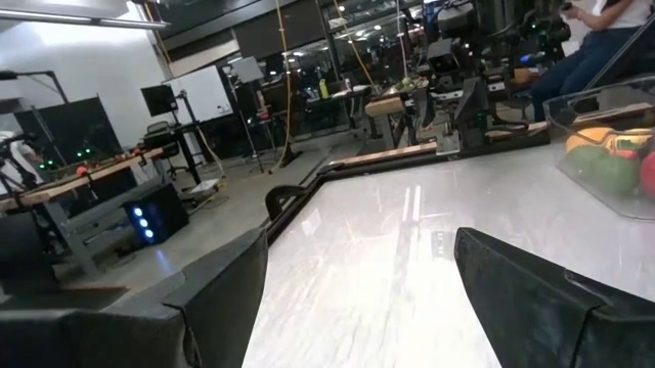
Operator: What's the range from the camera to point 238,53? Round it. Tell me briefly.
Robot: That's 4.9 metres.
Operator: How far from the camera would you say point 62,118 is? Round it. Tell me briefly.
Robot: I'd say 3.4 metres.
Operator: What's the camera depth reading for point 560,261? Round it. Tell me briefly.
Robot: 0.3 metres.
